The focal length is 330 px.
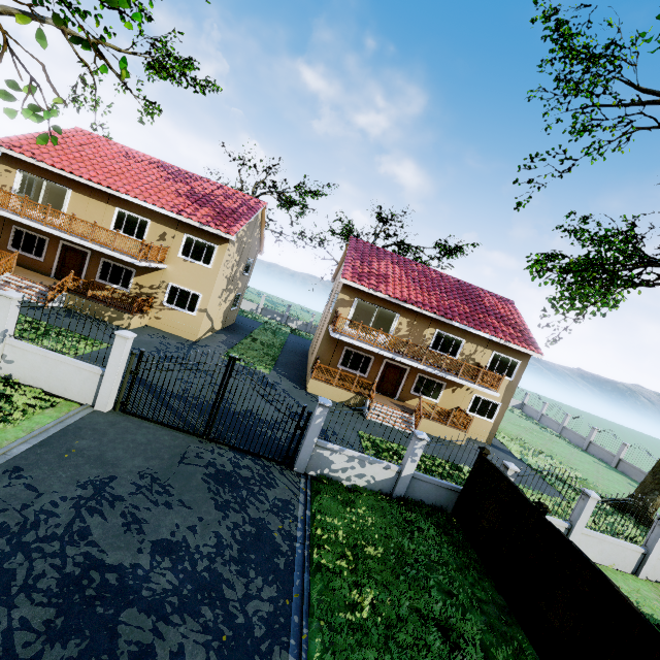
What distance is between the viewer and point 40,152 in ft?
60.2

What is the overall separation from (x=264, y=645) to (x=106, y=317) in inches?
685

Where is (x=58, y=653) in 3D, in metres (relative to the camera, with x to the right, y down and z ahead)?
(-3.65, 4.34, 4.43)

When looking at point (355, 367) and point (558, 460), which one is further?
point (558, 460)

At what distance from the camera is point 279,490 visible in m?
9.42

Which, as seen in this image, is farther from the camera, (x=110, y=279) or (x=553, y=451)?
(x=553, y=451)

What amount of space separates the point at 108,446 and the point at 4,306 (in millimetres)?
5145

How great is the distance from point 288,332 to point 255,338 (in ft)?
28.2

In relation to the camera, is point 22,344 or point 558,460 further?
point 558,460

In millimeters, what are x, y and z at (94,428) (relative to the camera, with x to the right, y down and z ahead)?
(-6471, 2705, 9062)

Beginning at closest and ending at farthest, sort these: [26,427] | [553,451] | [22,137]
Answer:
[26,427], [22,137], [553,451]

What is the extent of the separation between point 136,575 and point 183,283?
1641 cm

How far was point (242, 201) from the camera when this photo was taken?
22.4 meters

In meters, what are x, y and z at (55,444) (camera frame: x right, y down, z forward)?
(-6.65, 2.78, 7.98)

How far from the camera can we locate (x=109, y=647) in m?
4.69

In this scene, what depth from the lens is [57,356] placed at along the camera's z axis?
9.77 metres

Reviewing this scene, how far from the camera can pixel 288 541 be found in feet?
25.4

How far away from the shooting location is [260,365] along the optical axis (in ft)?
66.7

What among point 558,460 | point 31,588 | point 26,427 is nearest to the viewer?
point 31,588

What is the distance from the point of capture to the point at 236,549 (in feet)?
23.0

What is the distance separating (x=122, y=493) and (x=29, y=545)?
178 centimetres

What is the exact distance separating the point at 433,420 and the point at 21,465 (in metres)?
18.1

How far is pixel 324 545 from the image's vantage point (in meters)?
7.95
